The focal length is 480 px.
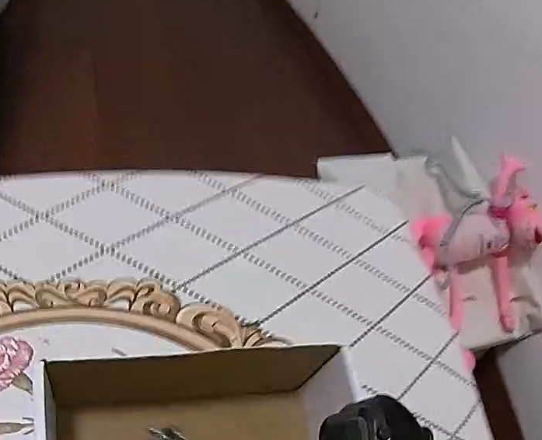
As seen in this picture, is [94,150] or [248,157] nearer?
[94,150]

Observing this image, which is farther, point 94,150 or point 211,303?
point 94,150

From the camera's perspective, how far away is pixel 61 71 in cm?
120.3

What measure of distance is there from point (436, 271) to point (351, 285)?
488mm

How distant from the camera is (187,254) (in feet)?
1.221

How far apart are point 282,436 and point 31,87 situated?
1.167 meters

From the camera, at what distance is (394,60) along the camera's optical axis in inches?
48.49

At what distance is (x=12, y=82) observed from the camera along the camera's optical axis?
1126mm

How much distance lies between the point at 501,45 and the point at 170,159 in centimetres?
78.7

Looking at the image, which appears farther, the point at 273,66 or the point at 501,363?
the point at 273,66

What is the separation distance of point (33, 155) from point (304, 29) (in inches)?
42.84

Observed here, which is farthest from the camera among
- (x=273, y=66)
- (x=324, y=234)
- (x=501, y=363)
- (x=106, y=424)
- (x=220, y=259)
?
(x=273, y=66)

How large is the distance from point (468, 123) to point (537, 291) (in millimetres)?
394

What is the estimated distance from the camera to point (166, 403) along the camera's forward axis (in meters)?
0.284

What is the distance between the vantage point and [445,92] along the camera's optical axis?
1.062 m

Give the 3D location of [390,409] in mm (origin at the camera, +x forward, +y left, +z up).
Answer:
(182, -51, -76)

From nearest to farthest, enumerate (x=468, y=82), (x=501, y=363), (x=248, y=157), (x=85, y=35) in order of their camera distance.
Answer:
(x=501, y=363), (x=468, y=82), (x=248, y=157), (x=85, y=35)

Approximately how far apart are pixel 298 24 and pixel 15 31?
0.977 m

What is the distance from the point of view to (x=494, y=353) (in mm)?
922

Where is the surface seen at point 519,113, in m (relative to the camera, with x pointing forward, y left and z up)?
(0.869, -0.501, 0.246)

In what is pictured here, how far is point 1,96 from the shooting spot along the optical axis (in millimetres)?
1081

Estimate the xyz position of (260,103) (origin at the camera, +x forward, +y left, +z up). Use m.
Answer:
(1.362, 0.023, 0.343)

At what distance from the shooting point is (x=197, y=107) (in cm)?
125.5
